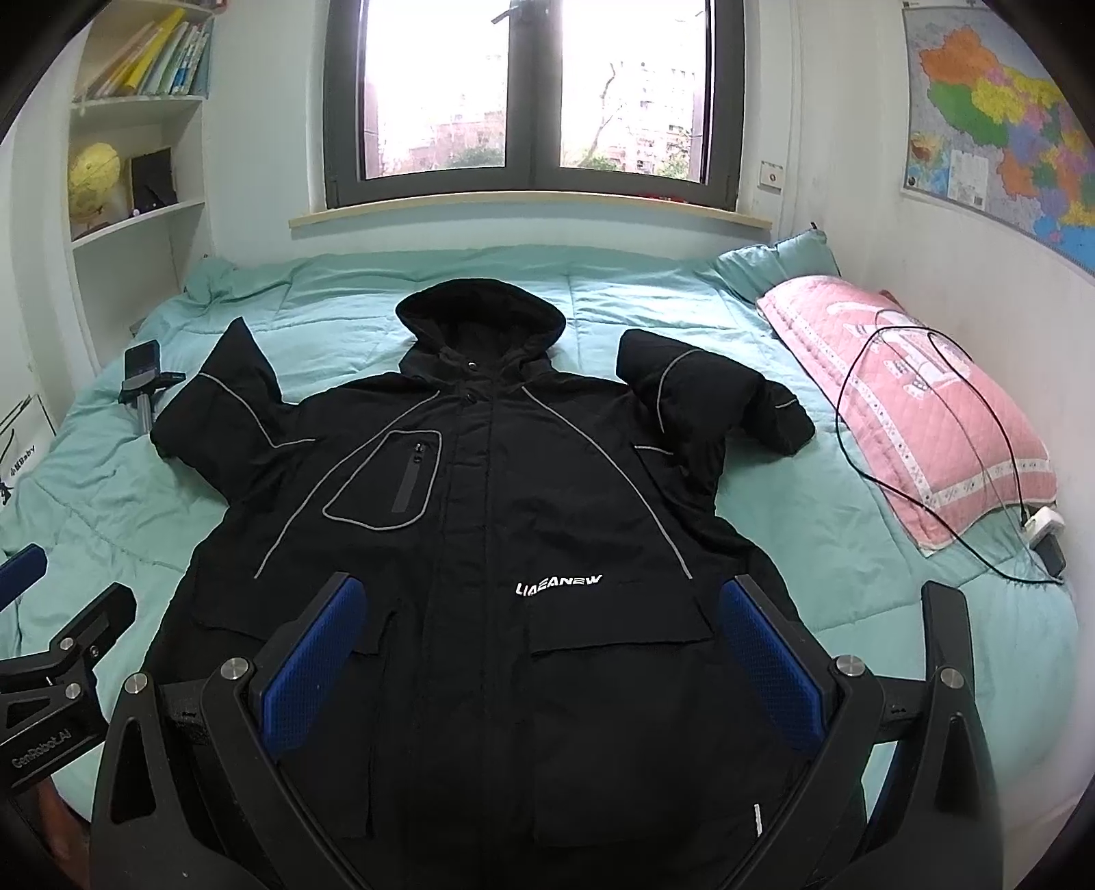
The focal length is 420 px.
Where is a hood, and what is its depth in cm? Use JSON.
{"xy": [480, 326], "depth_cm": 64.3}
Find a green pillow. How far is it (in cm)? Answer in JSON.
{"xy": [754, 270], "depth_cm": 80.8}
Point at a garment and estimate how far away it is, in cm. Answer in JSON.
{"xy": [541, 708], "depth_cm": 22.6}
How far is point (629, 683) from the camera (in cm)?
23.6
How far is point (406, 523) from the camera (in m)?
0.35
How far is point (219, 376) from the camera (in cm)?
35.8
